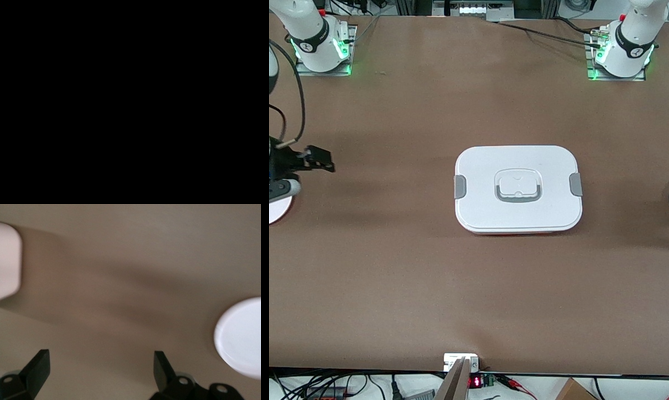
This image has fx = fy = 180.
1. The pink plate @ (242, 338): still ahead of the fingertips after they advance 14 inches in the direction they face?
(a) Yes
(b) No
(b) No
2. how far left-right is the pink plate @ (242, 338) relative to the hand
(a) left 12.2 inches
(b) right 12.2 inches
(b) right 12.2 inches
